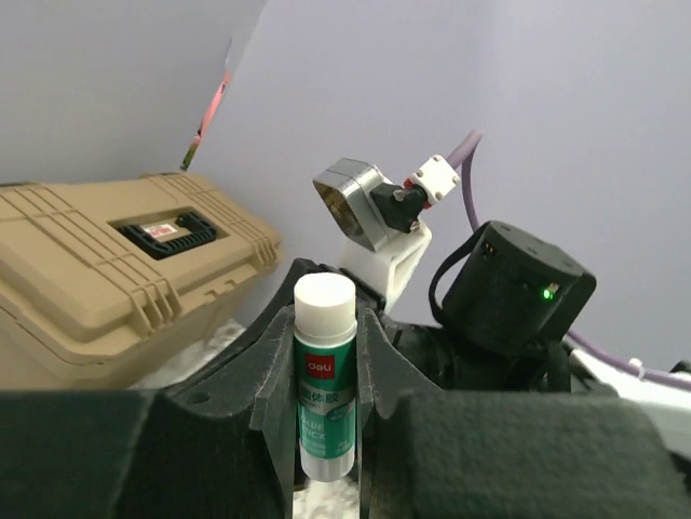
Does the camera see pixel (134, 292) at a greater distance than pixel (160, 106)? No.
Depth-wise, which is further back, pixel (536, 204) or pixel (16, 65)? Pixel (536, 204).
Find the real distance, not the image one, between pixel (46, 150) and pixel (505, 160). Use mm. Roughly 656mm.
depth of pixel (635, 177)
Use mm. Roughly 617mm.
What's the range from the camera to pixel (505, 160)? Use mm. Roughly 665mm.
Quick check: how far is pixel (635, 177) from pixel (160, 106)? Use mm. Roughly 744mm.
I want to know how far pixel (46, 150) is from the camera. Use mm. Roughly 552mm.
